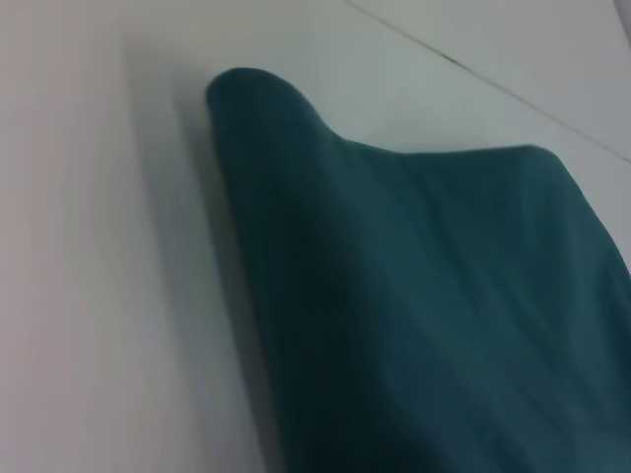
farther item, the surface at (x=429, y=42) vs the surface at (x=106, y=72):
the surface at (x=429, y=42)
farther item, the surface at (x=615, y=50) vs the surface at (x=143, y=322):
the surface at (x=615, y=50)
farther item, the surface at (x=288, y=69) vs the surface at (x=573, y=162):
the surface at (x=573, y=162)
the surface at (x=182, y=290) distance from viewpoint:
19 centimeters
